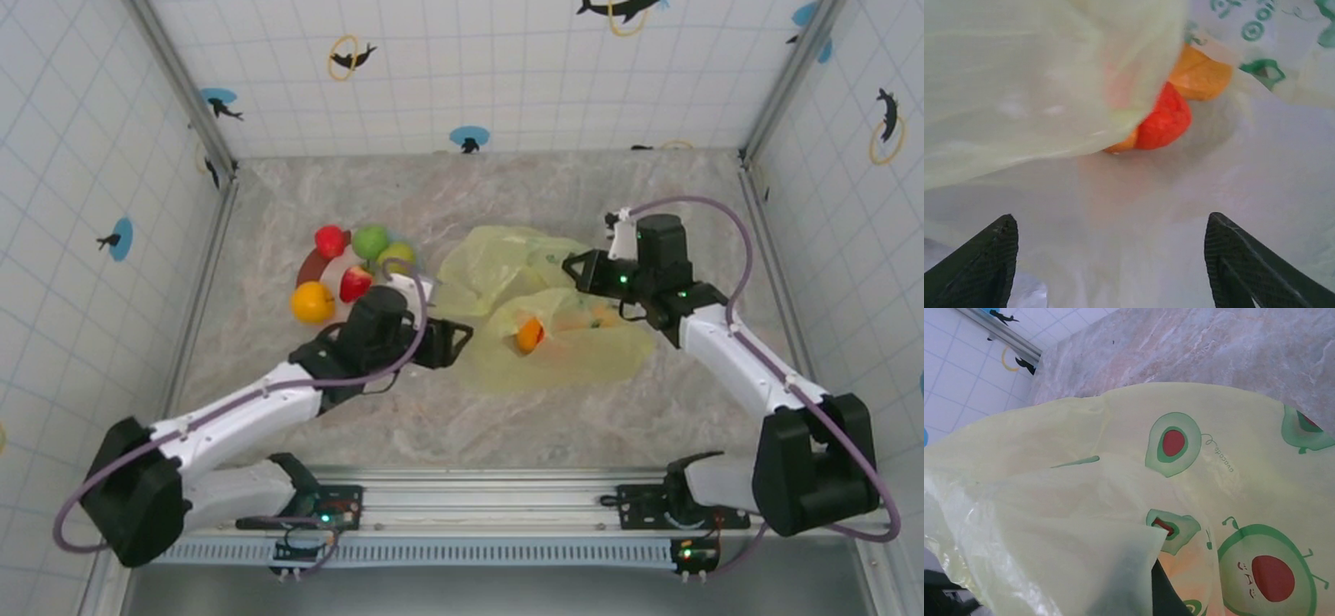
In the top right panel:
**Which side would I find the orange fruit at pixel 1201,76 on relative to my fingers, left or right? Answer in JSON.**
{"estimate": "right"}

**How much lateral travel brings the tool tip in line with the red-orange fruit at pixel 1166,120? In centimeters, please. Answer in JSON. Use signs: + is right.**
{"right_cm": 4.7}

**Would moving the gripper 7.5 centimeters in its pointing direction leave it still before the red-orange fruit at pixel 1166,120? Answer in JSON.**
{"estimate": true}

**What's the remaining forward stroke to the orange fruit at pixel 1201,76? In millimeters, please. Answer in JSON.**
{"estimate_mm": 213}

